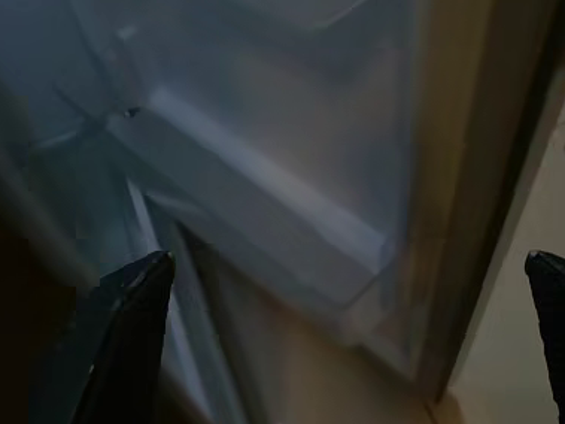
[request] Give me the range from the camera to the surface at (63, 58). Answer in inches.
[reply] 25.6 inches
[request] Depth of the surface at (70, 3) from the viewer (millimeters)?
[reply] 624 millimeters
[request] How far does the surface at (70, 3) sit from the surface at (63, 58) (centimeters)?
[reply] 5.8 centimeters
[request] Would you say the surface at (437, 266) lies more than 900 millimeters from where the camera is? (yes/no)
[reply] no
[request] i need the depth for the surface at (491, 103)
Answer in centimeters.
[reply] 30.5 centimeters
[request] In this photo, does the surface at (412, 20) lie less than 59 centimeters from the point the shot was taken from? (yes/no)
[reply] yes
